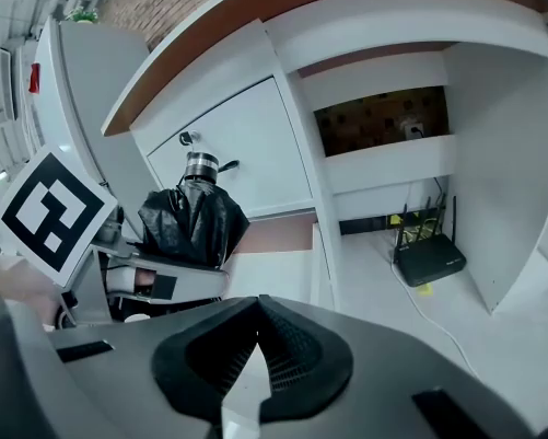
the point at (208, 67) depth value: 16.4 centimeters.
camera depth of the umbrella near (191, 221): 14.6 centimeters.
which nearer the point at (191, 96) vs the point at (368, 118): The point at (191, 96).
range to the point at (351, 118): 58.6 centimeters.
